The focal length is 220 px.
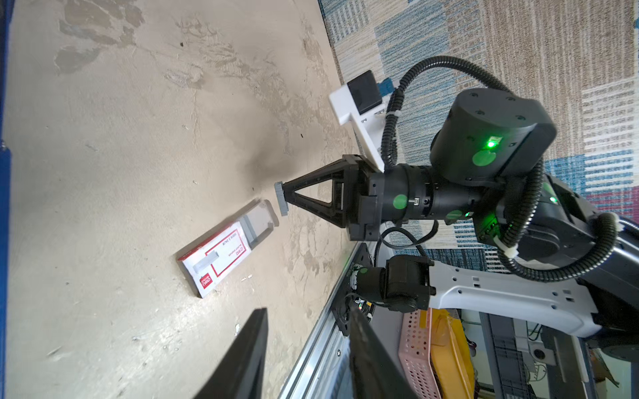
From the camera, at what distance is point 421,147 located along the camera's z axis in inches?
23.78

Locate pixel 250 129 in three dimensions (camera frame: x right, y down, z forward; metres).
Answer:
(-0.075, -0.080, 0.302)

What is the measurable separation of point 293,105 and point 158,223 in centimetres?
27.9

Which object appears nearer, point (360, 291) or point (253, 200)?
point (253, 200)

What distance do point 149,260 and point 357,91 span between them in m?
0.229

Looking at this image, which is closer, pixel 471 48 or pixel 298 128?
pixel 298 128

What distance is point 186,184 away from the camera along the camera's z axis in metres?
0.221

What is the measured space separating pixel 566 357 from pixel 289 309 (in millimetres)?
798

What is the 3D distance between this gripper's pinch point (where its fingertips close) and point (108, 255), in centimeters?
16.3

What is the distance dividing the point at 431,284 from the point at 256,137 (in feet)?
1.157

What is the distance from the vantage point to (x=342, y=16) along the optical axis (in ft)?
1.939

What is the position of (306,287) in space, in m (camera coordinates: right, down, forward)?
(0.000, 0.139, 0.348)

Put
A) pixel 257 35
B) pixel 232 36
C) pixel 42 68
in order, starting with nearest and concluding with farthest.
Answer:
pixel 42 68, pixel 232 36, pixel 257 35

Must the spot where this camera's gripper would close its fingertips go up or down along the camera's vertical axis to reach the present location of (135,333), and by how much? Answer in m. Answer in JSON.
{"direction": "down", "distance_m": 0.051}

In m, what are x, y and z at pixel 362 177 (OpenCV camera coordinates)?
(0.055, -0.014, 0.218)

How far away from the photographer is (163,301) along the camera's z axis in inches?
7.50

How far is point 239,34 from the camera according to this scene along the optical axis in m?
0.310

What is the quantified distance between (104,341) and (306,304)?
24.1 centimetres

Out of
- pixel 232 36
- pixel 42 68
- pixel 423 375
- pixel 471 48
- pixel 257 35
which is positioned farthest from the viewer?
pixel 423 375

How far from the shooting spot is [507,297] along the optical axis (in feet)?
1.096

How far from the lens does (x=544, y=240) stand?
19.7cm

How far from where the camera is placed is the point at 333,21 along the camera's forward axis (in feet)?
1.990

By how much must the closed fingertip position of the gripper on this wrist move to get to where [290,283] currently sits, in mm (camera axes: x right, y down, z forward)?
(-22, 71, 228)

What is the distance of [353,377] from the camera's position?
81 mm

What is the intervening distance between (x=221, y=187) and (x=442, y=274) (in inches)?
14.59

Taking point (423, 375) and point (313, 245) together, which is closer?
point (313, 245)

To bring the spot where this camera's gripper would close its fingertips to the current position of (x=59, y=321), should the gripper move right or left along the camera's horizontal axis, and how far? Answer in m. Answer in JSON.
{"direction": "left", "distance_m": 0.156}
